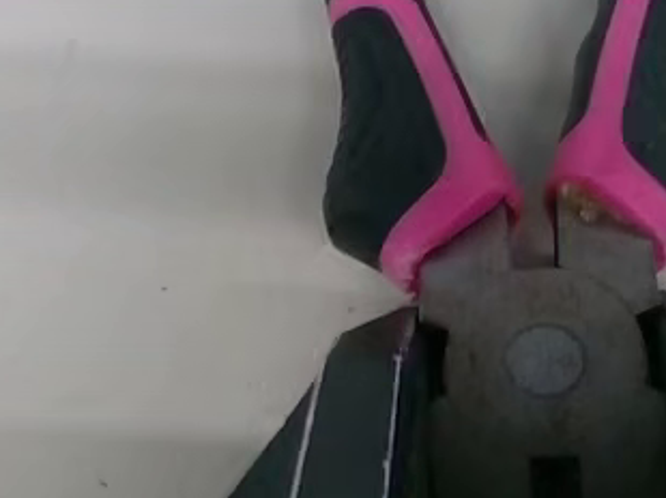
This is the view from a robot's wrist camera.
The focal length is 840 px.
the pliers @ (548, 365) distance from viewpoint	8.0 centimeters
the spot at pixel (600, 466)/the spot at pixel (411, 86) closer to camera	the spot at pixel (600, 466)
foreground pick, the spot at pixel (196, 241) vs the spot at pixel (439, 132)	the spot at pixel (439, 132)
nearer of the spot at pixel (366, 31) and the spot at pixel (462, 464)	the spot at pixel (462, 464)
